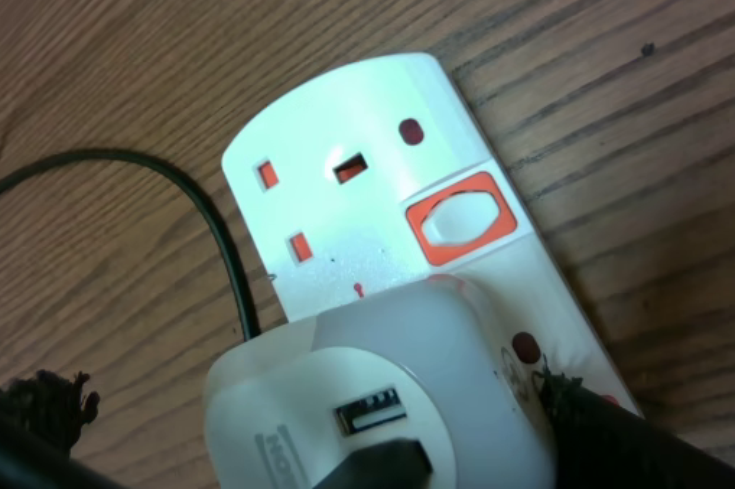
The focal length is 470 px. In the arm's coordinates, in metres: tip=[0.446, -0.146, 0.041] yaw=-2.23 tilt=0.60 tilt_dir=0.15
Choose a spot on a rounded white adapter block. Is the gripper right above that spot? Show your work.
Rounded white adapter block: pixel (355, 381)
Where the gripper would land: (308, 399)
Offset right in the image ≈ 0.013 m
Offset up in the image ≈ 0.009 m
Image right, in the arm's axes = (cos(yaw), sin(yaw)) = (cos(-2.23), sin(-2.23)) = (-0.612, -0.790)
Image up, in the arm's axes = (-sin(yaw), cos(yaw)) = (0.790, -0.612)
Move = offset right × image right + offset up × image up = 0.013 × (-0.612, -0.790) + 0.009 × (0.790, -0.612) = (-0.001, -0.016) m
Goal = tip + move = (0.446, -0.146) + (-0.001, -0.016) = (0.445, -0.162) m
Distance to move = √((-0.001)² + (-0.016)²) = 0.016 m
Lined up (within 0.02 m)? 0.016 < 0.02, so yes
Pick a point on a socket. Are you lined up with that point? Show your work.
Socket: pixel (348, 206)
Where the gripper would land: (308, 399)
Offset right in the image ≈ -0.001 m
Offset up in the image ≈ 0.039 m
Image right, in the arm's axes = (cos(yaw), sin(yaw)) = (cos(-2.23), sin(-2.23)) = (-0.612, -0.790)
Image up, in the arm's axes = (-sin(yaw), cos(yaw)) = (0.790, -0.612)
Move = offset right × image right + offset up × image up = -0.001 × (-0.612, -0.790) + 0.039 × (0.790, -0.612) = (0.031, -0.023) m
Goal = tip + move = (0.446, -0.146) + (0.031, -0.023) = (0.477, -0.169) m
Distance to move = √(0.031² + (-0.023)²) = 0.039 m
Lined up (within 0.02 m)? 0.039 ≥ 0.02, so no
